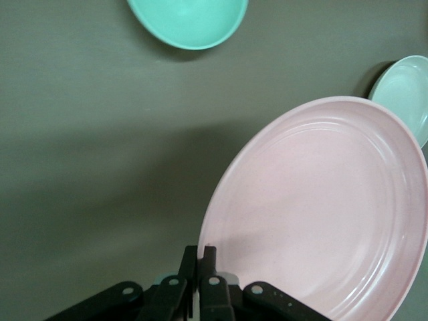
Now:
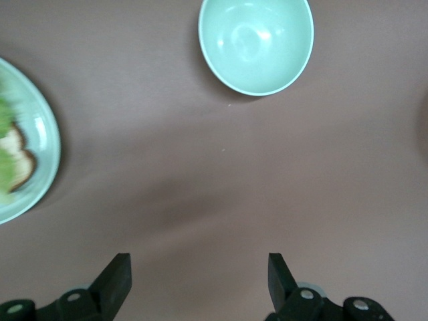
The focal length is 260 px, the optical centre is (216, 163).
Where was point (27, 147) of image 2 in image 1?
out of view
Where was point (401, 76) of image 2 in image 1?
[333, 59]
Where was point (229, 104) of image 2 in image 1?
[160, 59]
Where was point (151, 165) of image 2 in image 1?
[65, 114]
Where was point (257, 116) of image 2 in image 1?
[190, 77]
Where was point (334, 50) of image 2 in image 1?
[272, 21]
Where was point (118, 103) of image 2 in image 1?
[25, 36]
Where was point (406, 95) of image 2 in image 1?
[336, 79]
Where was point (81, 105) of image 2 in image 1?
out of view
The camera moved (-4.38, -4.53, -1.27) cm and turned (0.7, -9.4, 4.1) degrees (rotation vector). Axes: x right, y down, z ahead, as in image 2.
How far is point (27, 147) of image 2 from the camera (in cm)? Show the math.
Same point in image 1: out of view, so can't triangulate
Estimated depth ≈ 29.7 cm
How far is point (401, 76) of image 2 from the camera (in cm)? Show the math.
Same point in image 1: (333, 59)
Lens distortion: small
With the camera's turn undone = (333, 59) rotated by (-0.7, 9.4, -4.1) degrees = (379, 43)
Parallax in y = 43 − 76 = -33 px
Pixels from centre = 43 − 163 = -120 px
Depth = (focal length × move down − pixels from centre × move ahead) / parallax = (260 × (-4.53) − (-120) × (-1.27)) / (-33) = (-1177.8 − 152.4) / (-33) = -1330.2 / (-33) = 40.3 cm
